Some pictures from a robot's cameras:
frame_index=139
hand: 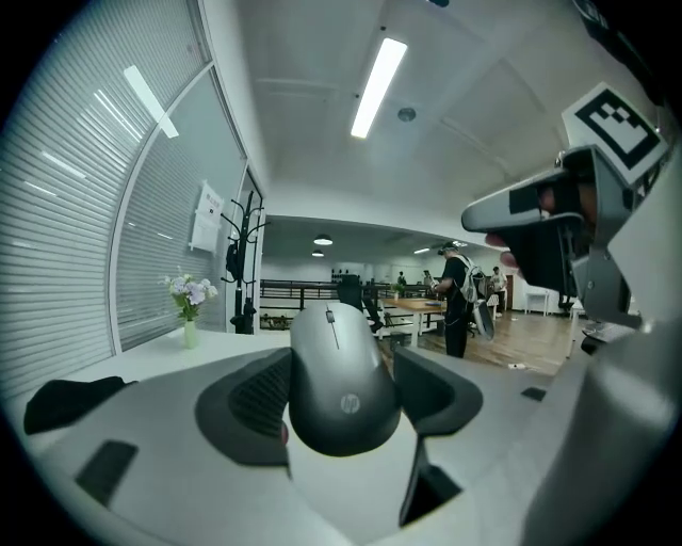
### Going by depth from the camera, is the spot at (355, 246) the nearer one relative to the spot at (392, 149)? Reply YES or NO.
NO.

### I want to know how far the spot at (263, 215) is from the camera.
Around 7.7 feet.

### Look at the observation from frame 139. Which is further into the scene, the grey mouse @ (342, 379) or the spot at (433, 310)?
I think the spot at (433, 310).

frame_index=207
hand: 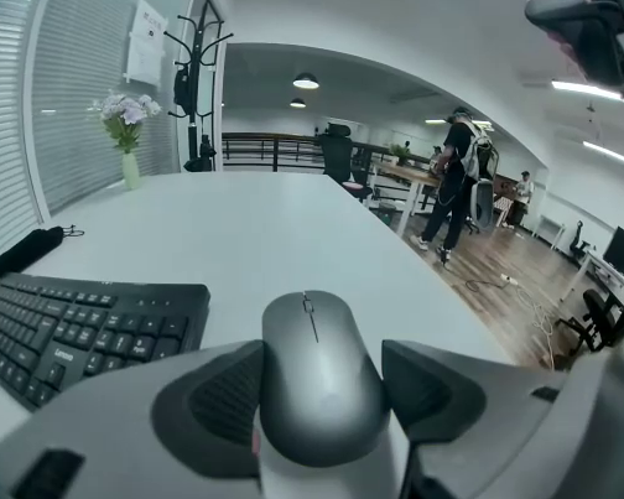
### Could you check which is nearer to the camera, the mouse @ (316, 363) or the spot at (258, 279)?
The mouse @ (316, 363) is closer to the camera.

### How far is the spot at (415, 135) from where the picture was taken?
That's 15.6 feet.

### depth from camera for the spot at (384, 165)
About 6.9 feet.

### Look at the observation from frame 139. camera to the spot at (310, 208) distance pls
Looks like 8.6 feet.

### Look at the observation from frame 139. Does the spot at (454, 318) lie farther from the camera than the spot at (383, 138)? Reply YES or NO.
NO.

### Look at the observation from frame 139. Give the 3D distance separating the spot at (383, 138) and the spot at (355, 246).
I get 11.4 feet.

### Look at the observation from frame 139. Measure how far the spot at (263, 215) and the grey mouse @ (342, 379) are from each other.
Roughly 9.1 feet in a straight line.

